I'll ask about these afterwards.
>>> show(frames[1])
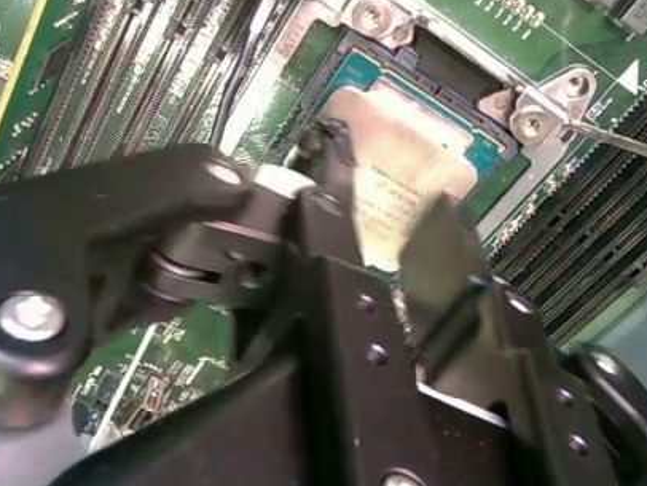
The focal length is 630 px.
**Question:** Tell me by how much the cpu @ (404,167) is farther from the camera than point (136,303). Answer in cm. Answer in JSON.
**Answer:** {"estimate_cm": 4.9}

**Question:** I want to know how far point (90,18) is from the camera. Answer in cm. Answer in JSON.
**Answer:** {"estimate_cm": 14.3}

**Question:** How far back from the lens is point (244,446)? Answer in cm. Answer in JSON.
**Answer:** {"estimate_cm": 6.8}

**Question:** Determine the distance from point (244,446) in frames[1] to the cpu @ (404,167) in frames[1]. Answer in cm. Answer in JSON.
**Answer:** {"estimate_cm": 10.0}

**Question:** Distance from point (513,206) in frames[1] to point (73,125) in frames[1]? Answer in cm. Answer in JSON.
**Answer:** {"estimate_cm": 11.5}

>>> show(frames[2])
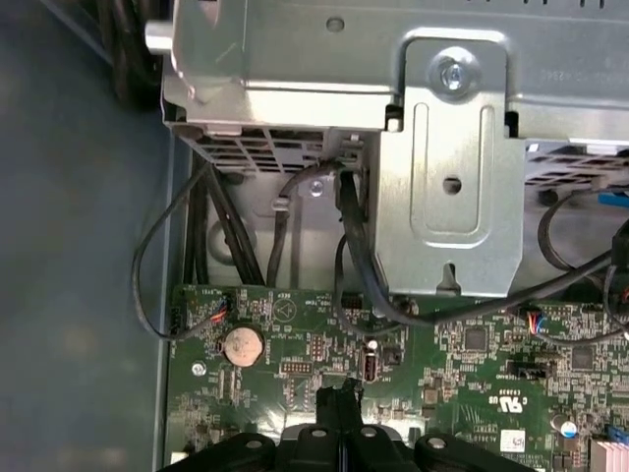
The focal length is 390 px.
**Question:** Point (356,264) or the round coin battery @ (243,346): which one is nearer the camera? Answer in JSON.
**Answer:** {"estimate": "point (356,264)"}

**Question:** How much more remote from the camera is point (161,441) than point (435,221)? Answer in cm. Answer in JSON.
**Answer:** {"estimate_cm": 7.7}

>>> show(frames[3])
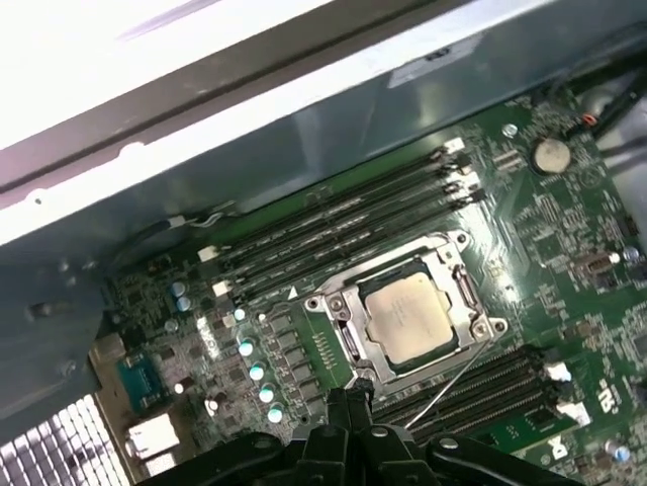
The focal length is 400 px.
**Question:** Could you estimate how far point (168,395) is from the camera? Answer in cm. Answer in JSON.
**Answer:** {"estimate_cm": 23.4}

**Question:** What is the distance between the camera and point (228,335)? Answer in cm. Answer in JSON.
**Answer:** {"estimate_cm": 23.6}

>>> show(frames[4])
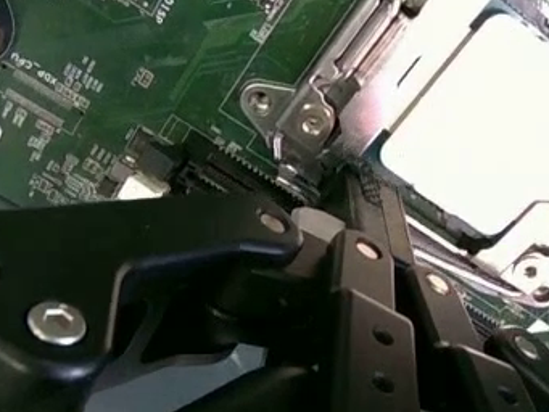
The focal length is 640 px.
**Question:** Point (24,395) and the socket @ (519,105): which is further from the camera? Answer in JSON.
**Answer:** {"estimate": "socket @ (519,105)"}

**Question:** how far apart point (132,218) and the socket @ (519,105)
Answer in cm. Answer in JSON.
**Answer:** {"estimate_cm": 9.0}

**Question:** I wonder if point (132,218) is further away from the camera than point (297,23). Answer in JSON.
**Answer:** {"estimate": false}

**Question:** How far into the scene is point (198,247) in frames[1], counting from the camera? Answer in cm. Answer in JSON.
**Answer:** {"estimate_cm": 10.7}

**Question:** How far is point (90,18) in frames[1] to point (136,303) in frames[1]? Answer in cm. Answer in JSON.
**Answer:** {"estimate_cm": 7.5}

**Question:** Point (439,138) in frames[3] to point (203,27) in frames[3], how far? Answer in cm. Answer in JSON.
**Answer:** {"estimate_cm": 16.3}

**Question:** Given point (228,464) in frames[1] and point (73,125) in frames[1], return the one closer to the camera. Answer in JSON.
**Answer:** {"estimate": "point (228,464) in frames[1]"}

